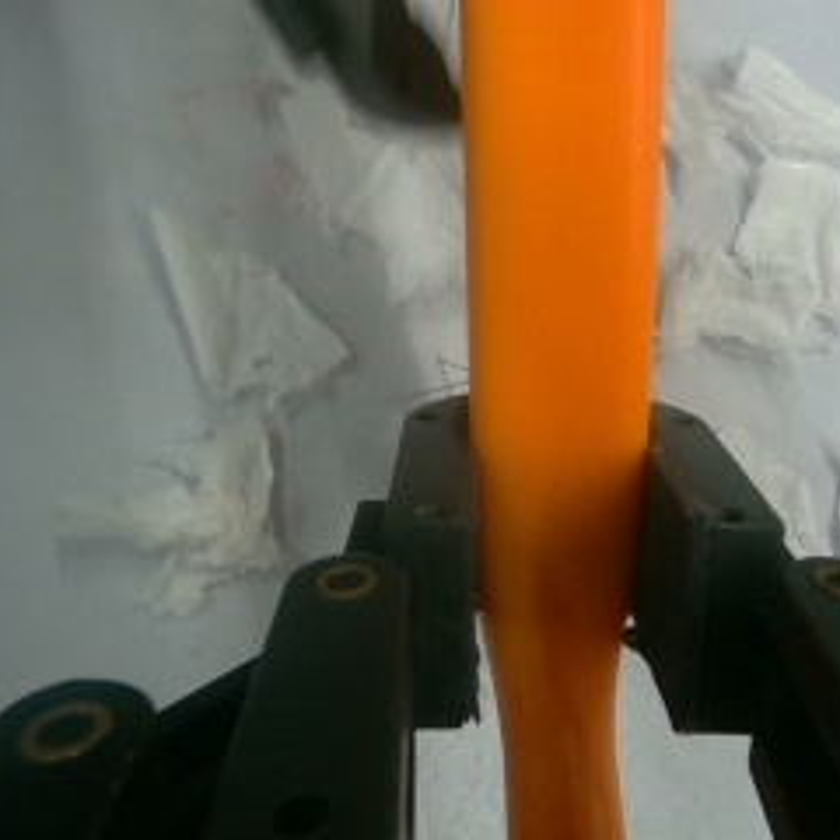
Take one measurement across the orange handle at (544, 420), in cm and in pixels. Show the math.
Physical size ≈ 2.1 cm
Edge pixels: (470, 420), (645, 420)
Apparent size = 645 − 470 = 175 px
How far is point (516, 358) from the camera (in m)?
0.087
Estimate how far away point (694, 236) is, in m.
0.242
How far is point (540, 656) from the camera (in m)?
0.095
